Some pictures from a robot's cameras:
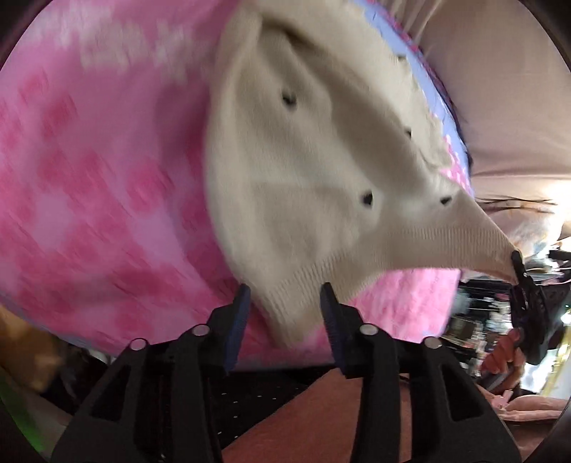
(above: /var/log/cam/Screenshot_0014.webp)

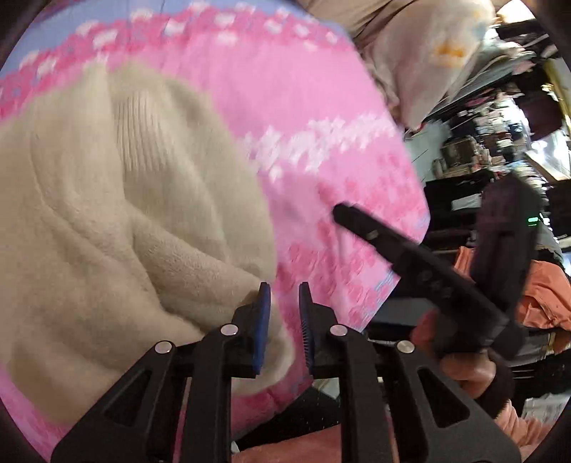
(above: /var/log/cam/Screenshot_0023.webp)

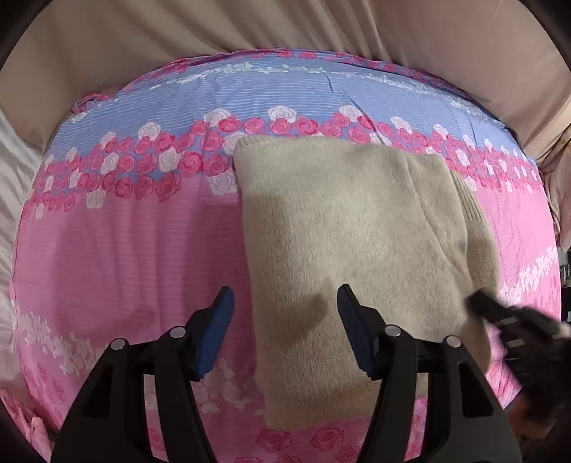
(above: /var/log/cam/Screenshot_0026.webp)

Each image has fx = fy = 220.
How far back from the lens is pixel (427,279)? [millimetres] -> 144 mm
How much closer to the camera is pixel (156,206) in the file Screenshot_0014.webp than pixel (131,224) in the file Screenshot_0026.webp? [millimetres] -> 70 mm
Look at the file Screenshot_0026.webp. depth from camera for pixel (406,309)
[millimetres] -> 137 mm
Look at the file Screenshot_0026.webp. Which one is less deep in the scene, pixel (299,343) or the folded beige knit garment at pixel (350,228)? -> pixel (299,343)
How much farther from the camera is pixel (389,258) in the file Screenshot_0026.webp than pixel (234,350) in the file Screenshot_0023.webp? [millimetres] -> 82 mm
